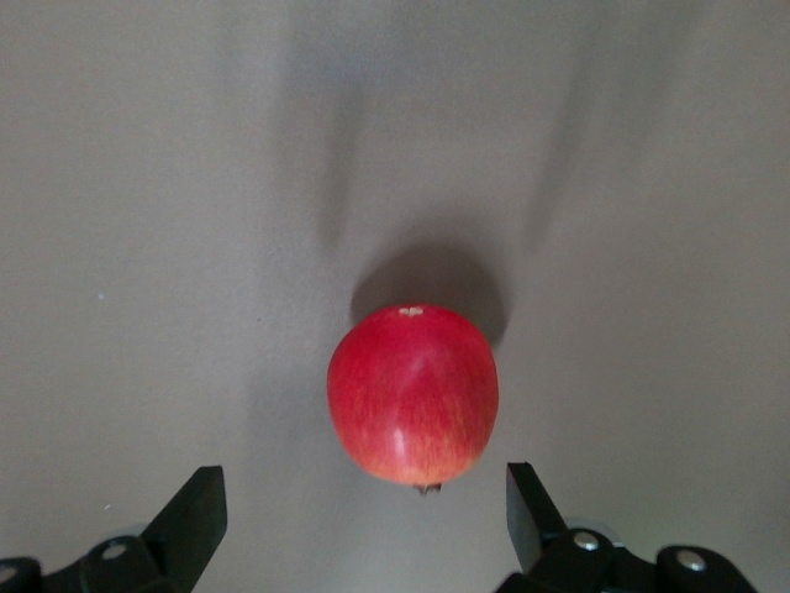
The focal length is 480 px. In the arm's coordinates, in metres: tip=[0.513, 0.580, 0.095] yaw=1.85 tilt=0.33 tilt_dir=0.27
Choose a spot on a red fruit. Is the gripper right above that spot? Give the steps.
Red fruit: pixel (412, 371)
Spot straight below the gripper: (369, 430)
Offset right in the image ≈ 0.017 m
Offset up in the image ≈ 0.021 m
Image right, in the arm's axes = (cos(yaw), sin(yaw)) = (cos(1.85), sin(1.85)) = (-0.276, 0.961)
Image up, in the arm's axes = (-sin(yaw), cos(yaw)) = (-0.961, -0.276)
Move = offset right · image right + offset up · image up = 0.017 · (-0.276, 0.961) + 0.021 · (-0.961, -0.276) = (-0.025, 0.011) m
Target = tip + move = (0.513, 0.580) + (-0.025, 0.011) = (0.488, 0.591) m
Distance to move = √((-0.025)² + 0.011²) = 0.027 m
Lined up (within 0.02 m)? 0.027 ≥ 0.02, so no
